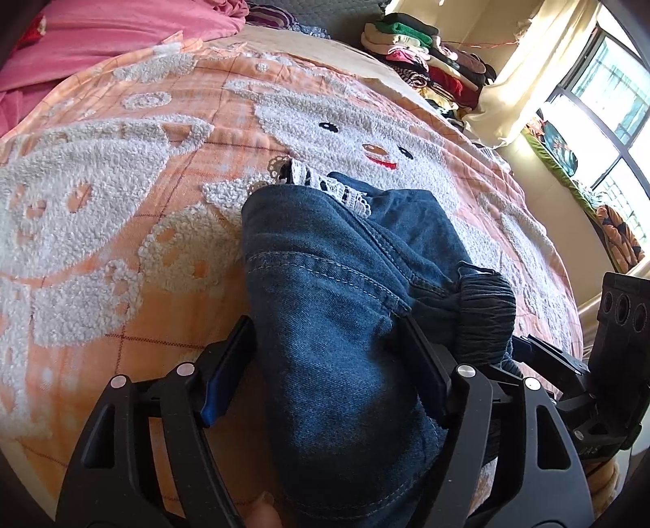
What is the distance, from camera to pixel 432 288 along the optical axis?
0.11 metres

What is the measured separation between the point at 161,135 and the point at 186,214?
0.301 feet

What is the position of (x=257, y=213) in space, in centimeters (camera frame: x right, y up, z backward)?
(-2.8, 2.0, -10.3)

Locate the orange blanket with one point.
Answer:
(101, 228)

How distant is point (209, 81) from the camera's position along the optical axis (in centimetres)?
25.5

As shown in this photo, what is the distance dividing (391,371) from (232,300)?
0.08m

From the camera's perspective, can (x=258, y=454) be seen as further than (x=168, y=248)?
No

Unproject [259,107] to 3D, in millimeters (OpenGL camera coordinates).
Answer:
(-71, 168, -235)

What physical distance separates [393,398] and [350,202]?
4.21 inches

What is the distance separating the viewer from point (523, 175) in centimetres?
127.7

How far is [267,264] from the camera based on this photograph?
86 millimetres

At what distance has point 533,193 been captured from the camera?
1.23 meters

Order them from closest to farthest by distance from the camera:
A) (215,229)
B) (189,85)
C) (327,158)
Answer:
1. (215,229)
2. (327,158)
3. (189,85)

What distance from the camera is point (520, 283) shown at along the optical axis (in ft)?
0.80

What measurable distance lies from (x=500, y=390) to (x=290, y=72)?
45.6cm

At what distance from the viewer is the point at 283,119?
232 millimetres

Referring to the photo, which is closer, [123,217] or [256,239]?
[256,239]

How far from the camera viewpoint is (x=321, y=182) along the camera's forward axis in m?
0.13
